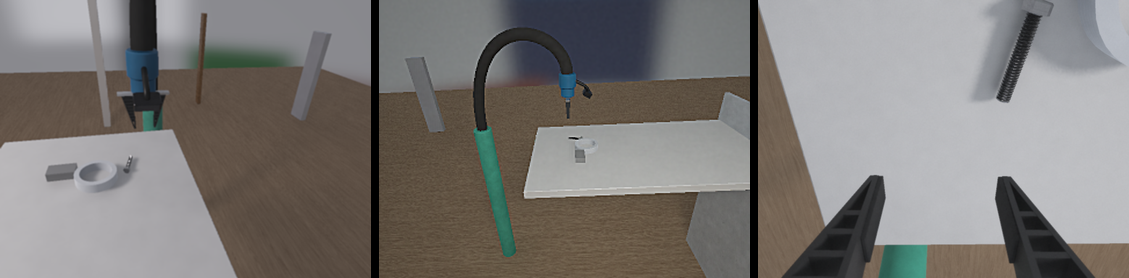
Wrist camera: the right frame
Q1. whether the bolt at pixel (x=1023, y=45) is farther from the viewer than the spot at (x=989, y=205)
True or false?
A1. False.

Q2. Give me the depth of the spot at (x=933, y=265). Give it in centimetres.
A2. 174.4 cm.

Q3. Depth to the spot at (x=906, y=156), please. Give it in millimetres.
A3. 233 mm.

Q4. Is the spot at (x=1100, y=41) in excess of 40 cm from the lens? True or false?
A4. False.

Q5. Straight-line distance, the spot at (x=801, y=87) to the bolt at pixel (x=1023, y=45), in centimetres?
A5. 15.0 cm.

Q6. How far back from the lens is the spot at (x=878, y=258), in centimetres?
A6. 170.7 cm.

